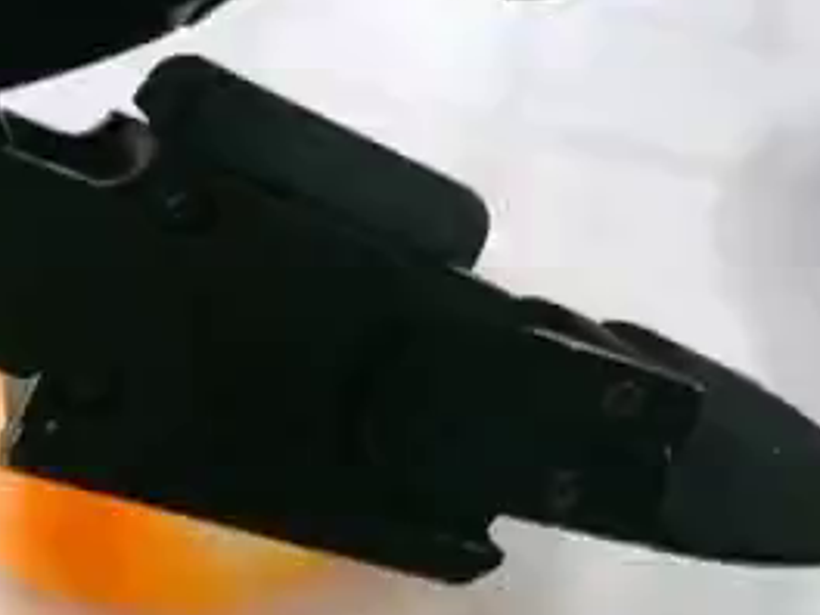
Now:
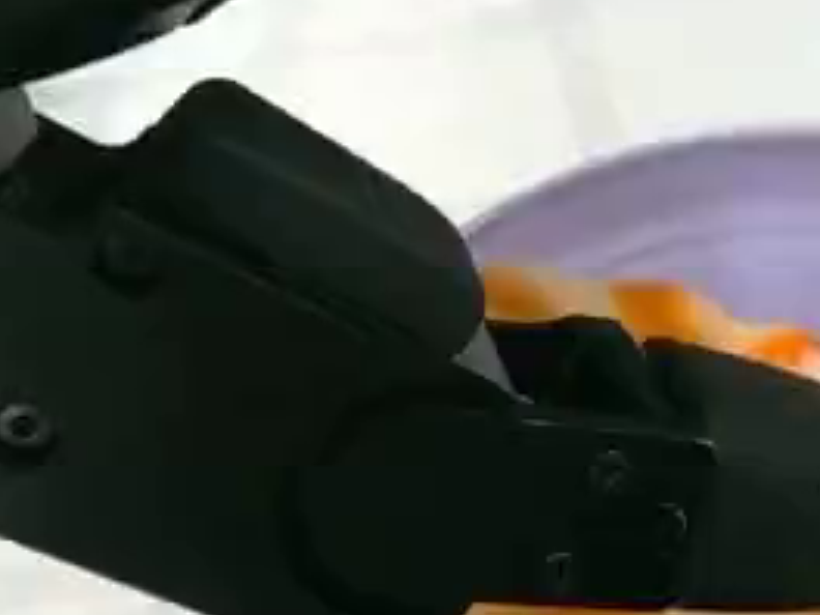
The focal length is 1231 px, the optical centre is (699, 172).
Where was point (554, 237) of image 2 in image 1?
out of view
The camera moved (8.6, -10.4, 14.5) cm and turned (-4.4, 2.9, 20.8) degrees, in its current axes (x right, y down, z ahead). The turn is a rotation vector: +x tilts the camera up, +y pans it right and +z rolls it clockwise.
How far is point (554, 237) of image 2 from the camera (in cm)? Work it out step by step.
In image 1: out of view, so can't triangulate
Depth ≈ 28.5 cm
